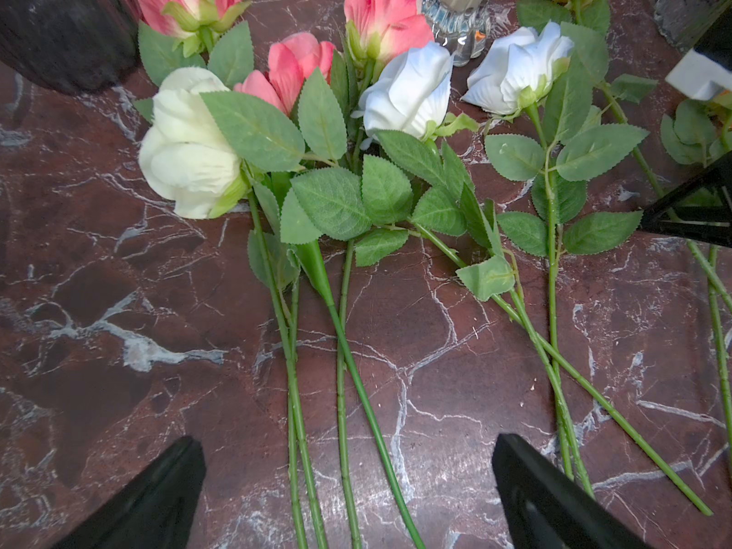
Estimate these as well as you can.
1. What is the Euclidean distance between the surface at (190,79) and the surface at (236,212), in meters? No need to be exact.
It comes to 0.08 meters.
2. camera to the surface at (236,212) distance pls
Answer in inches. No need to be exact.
Looks like 9 inches.
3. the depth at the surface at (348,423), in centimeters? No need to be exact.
Roughly 22 centimeters from the viewpoint.
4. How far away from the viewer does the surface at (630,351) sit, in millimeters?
Somewhere near 276 millimeters.
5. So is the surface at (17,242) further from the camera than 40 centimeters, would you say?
No
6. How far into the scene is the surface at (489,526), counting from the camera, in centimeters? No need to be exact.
I'd estimate 23 centimeters.
